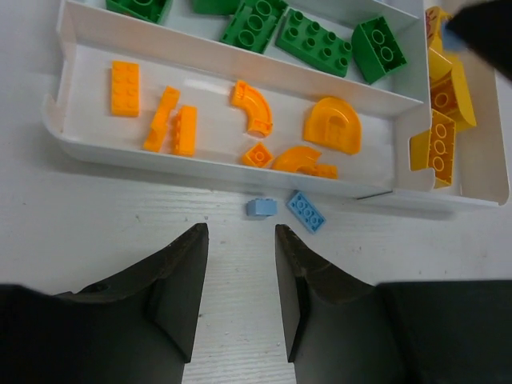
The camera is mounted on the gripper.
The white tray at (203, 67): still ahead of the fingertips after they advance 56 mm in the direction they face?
Yes.
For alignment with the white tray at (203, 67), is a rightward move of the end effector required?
No.
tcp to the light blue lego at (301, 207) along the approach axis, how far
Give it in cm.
6.1
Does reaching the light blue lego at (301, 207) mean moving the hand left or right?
right
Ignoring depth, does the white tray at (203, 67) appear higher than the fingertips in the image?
Yes.
